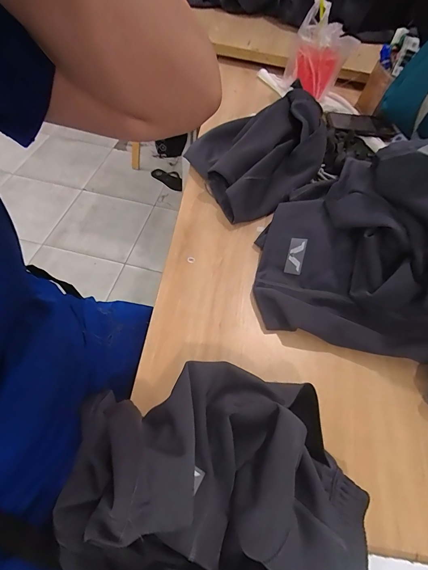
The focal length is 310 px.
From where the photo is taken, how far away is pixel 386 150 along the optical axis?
413mm

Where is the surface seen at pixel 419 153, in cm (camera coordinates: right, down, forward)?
(25.3, -16.3, 38.0)

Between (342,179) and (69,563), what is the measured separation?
0.57 m

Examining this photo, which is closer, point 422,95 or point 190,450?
point 190,450

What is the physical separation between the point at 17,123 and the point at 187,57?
144mm

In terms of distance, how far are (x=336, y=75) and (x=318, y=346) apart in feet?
2.44

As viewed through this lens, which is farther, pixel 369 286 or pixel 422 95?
pixel 422 95

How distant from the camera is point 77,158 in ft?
5.94

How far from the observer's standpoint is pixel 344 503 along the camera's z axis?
11.66 inches

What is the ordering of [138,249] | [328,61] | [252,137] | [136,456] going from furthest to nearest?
[138,249] > [328,61] > [252,137] > [136,456]

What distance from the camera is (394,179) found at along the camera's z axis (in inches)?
15.82

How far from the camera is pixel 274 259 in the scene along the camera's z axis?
0.50 metres

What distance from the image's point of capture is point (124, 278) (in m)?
1.37

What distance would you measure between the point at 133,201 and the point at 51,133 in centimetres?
70.4

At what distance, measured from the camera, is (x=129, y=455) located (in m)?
0.26

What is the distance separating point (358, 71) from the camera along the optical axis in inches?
33.67

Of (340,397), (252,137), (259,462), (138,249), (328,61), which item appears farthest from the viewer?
(138,249)

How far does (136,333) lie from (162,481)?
0.774ft

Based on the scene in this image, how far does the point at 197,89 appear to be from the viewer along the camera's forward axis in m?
0.20

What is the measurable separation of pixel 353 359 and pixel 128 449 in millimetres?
313

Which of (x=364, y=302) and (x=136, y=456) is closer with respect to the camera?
(x=136, y=456)

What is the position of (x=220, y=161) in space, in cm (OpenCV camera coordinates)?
(1.2, -24.1, 60.1)

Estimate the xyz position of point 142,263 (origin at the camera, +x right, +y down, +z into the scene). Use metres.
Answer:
(-0.327, -0.097, 1.413)
